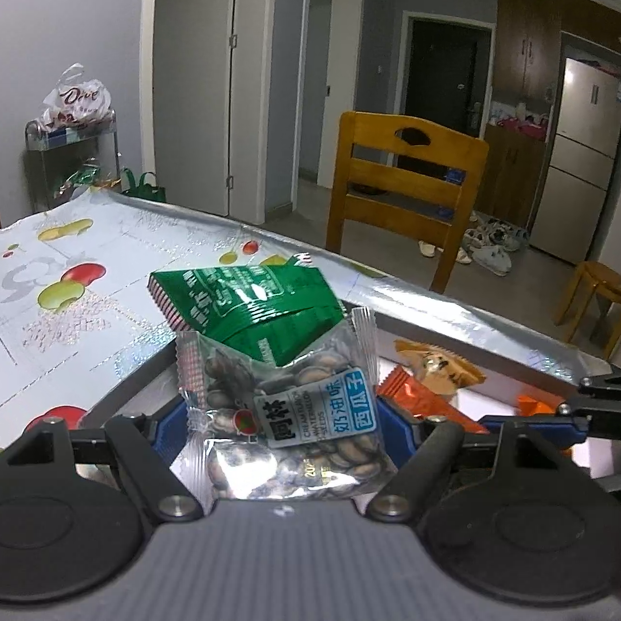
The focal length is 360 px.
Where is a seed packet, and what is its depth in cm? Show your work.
Pixel: (283, 416)
Edges: (189, 424), (375, 399)
Size in pixels = √((375 − 189)² + (424 − 399)²) = 188 px
Actual size ≈ 7.0 cm
Depth = focal length × actual size ÷ size in pixels = 360 × 7.0 ÷ 188 = 13.4 cm
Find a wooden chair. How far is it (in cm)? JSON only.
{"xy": [403, 182], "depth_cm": 92.9}
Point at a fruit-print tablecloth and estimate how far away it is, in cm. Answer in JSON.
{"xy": [8, 304], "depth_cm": 30.8}
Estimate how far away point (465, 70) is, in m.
2.748
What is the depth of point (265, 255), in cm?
37.4
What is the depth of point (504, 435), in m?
0.085
